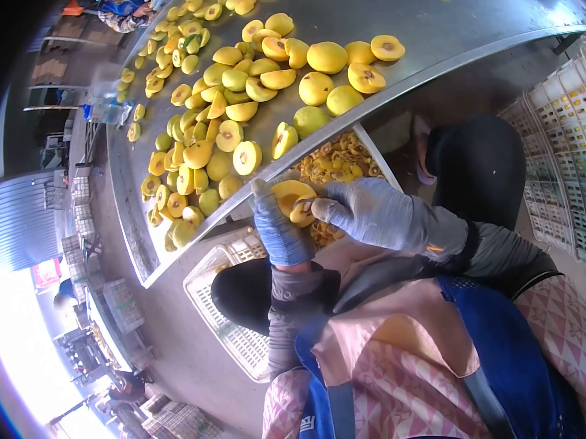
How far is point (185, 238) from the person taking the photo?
475mm

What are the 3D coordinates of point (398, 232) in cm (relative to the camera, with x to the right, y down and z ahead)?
(11.9, 1.5, 23.6)

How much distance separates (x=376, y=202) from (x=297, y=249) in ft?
0.381

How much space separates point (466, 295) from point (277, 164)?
33.4 centimetres

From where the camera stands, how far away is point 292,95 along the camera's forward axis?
0.421 meters

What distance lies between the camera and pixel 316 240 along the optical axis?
0.739 metres

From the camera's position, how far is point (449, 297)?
0.171m

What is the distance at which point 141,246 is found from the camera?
2.383 ft

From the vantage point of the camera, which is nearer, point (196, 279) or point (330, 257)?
point (330, 257)

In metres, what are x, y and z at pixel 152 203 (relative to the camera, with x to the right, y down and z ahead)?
(-0.473, -0.056, 0.645)

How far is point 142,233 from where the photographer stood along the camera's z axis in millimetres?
722

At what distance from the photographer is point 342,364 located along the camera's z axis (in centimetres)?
20.3

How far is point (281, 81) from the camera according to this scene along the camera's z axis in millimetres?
362

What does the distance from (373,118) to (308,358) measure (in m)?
0.711

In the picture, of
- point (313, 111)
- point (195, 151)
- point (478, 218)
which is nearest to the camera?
point (478, 218)

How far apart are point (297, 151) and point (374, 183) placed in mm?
149

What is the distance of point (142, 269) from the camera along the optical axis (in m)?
0.694

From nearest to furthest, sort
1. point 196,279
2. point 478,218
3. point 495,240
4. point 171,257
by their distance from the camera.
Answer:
point 495,240, point 478,218, point 171,257, point 196,279

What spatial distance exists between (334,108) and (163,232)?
1.887 feet

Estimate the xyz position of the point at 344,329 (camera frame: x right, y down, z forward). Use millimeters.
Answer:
(54, 122, 222)

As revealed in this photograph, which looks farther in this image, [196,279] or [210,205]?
[196,279]

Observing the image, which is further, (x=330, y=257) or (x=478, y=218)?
(x=330, y=257)

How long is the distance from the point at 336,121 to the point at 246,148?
17.9 cm
